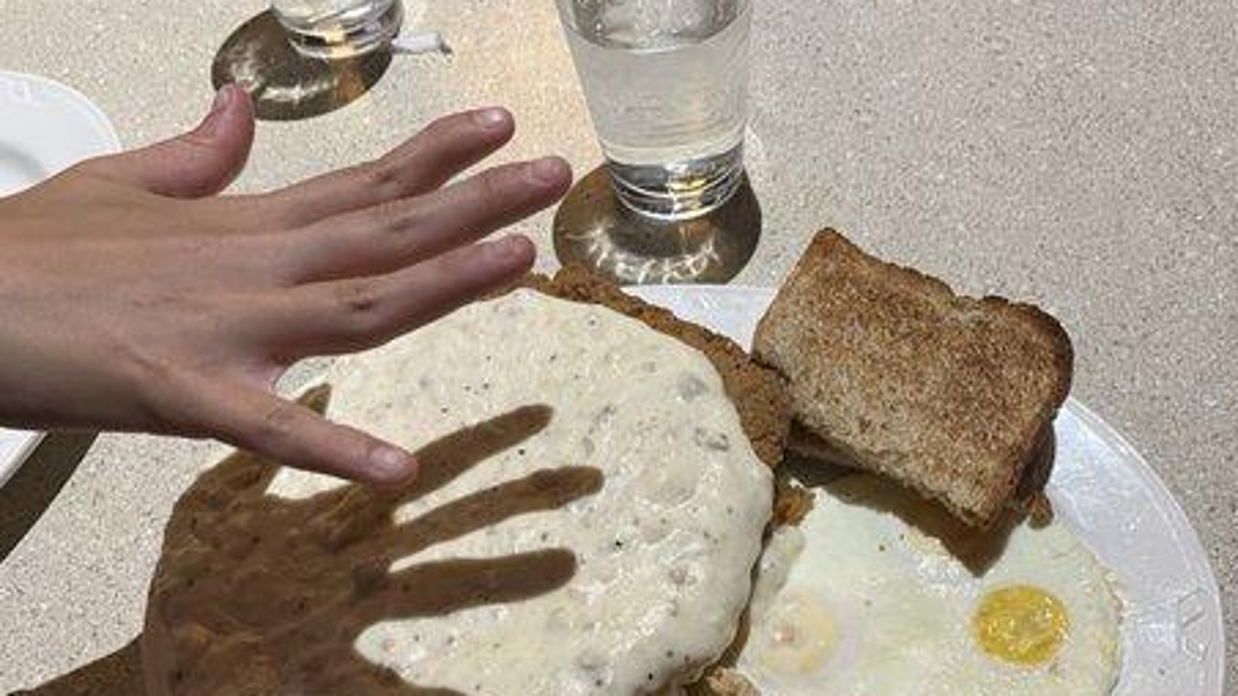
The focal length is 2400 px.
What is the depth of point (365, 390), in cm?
74.8
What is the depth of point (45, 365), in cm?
65.5
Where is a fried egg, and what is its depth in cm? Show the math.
Position in the image: (935, 626)
Endpoints: (757, 582), (1118, 672)
Size in the image = sqrt((1118 - 757)^2 + (672 - 582)^2) = 372 px
Real size: about 11.0 cm
Distance from the camera = focal length * real size / size in the image = 2400 * 11.0 / 372 = 71.0 cm
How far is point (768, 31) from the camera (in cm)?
96.1
